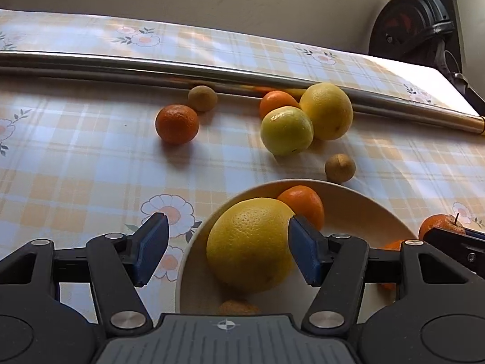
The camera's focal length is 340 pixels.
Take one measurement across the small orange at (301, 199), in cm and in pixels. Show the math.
Actual size ≈ 3.5 cm
Opposite edges: (287, 188), (324, 217)
Apparent size = sqrt((324 - 287)^2 + (217 - 188)^2) = 47 px
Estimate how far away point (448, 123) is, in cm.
41.9
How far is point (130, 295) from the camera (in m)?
0.071
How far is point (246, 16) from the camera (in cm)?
145.1
